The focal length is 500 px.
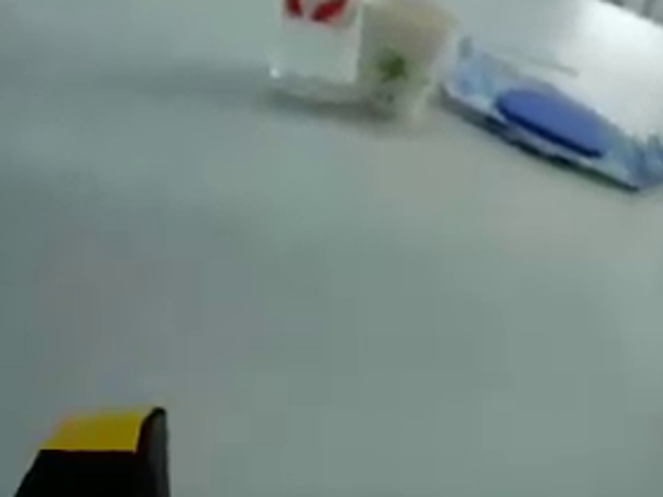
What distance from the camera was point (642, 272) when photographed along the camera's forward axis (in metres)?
0.303

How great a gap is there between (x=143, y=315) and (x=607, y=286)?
0.268 meters

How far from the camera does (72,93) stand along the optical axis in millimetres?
319

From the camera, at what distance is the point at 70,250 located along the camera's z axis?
0.232 meters

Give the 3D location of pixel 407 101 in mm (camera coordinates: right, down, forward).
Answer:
(56, -110, 363)

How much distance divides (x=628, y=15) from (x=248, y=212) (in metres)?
1.181

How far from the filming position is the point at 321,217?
283mm

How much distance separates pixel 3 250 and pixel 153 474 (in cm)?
18.7

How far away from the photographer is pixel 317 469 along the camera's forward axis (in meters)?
0.185

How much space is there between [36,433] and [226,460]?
7.9 cm

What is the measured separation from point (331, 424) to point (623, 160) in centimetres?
35.8

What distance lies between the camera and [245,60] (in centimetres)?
39.5

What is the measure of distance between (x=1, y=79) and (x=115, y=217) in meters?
0.191

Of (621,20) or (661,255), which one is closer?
(661,255)

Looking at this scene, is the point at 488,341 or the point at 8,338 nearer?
the point at 8,338

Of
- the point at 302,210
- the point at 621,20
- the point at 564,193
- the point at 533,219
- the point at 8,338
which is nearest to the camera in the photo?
the point at 8,338

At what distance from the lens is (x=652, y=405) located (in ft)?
0.740

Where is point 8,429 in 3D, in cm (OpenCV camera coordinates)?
(-13.3, 7.5, 16.5)

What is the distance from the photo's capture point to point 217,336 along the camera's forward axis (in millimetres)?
219

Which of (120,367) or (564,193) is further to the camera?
(564,193)

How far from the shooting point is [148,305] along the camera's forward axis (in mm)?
222

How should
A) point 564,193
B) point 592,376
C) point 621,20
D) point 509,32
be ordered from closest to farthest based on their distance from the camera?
point 592,376
point 564,193
point 509,32
point 621,20

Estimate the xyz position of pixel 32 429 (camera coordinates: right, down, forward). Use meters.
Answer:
(-0.122, 0.074, 0.168)
